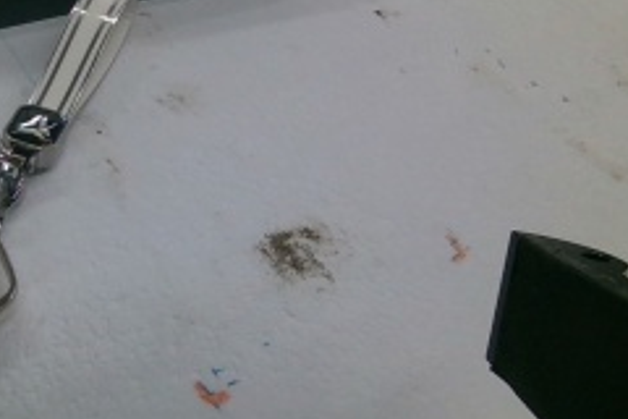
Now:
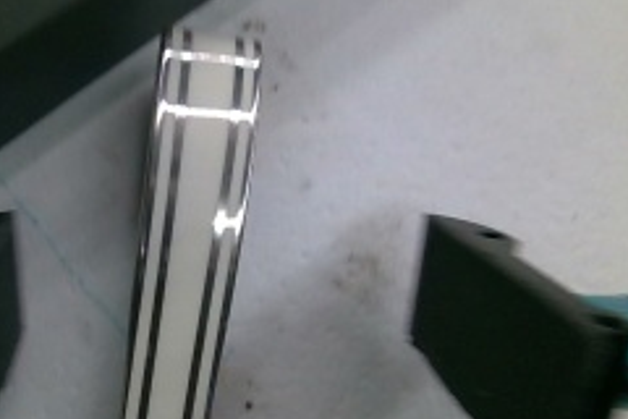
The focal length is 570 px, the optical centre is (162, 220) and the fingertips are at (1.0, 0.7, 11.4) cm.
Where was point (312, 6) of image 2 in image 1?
[177, 14]
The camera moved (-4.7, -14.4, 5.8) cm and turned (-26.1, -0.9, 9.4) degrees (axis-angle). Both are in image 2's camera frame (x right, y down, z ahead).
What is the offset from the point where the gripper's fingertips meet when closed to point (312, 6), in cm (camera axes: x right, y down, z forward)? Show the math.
In image 1: (177, 14)
Lens distortion: small
Without the rotation = (177, 14) rotated by (26.1, 0.9, -9.4) degrees = (120, -369)
Shift in y = -369 - 6 = -375 px
Pixels from centre = -369 - 220 = -589 px
Depth = (focal length · move down - pixels from centre · move ahead) / shift = (570 · (-14.4) - (-589) · 5.8) / (-375) = (-8208 - (-3416.2)) / (-375) = -4791.8 / (-375) = 12.8 cm
Right of the camera = (x - centre x) · depth / focal length = (312 - 162) · 12.8 / 570 = 3.4 cm
Down from the camera = (y - centre y) · depth / focal length = (6 - 220) · 12.8 / 570 = -4.8 cm
Offset = (right, down, depth) - fingertips = (3.4, -4.8, 12.8) - (1.0, 0.7, 11.4) = (2.4, -5.5, 1.4) cm
Between the fingers? no
